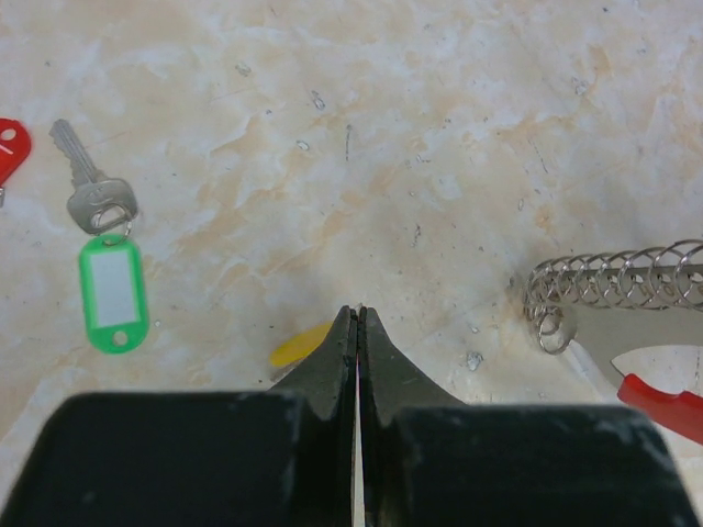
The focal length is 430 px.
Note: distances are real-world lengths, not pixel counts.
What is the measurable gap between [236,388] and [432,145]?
14.8 centimetres

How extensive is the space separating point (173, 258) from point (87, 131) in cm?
6.7

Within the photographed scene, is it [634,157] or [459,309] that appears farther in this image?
[634,157]

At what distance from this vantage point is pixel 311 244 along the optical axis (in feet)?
0.64

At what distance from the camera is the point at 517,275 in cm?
21.5

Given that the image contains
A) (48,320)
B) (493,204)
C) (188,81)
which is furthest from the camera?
(493,204)

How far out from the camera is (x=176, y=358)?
0.571 ft

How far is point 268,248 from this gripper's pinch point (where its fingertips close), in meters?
0.06

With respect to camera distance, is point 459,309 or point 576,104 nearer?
point 459,309

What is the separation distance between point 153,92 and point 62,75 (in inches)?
1.48

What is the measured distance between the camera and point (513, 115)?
233 mm

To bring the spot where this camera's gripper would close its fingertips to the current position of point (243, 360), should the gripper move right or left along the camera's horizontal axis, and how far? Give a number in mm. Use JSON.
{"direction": "left", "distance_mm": 49}

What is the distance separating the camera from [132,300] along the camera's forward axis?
17.3cm

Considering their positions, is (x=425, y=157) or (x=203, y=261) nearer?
(x=203, y=261)

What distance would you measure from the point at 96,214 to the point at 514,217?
195 millimetres

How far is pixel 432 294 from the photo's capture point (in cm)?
20.3

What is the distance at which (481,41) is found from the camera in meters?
0.24

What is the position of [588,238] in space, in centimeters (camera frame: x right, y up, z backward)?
(12.3, 1.4, -22.8)

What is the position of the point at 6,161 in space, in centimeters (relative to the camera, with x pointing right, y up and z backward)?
(-14.2, 4.1, -17.2)

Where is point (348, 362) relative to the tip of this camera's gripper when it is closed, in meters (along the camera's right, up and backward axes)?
(-0.003, -0.003, 0.053)

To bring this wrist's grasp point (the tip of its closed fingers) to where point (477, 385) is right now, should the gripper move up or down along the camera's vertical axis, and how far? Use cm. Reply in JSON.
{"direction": "down", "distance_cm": 3.7}

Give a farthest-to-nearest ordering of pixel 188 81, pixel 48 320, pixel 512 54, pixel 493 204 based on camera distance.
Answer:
pixel 512 54 → pixel 493 204 → pixel 188 81 → pixel 48 320

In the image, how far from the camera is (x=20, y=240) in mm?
170

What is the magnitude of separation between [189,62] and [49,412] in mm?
160

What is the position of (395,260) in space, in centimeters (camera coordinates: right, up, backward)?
(1.8, 0.2, -20.2)

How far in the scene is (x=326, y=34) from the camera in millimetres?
218

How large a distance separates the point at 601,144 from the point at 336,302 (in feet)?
0.58
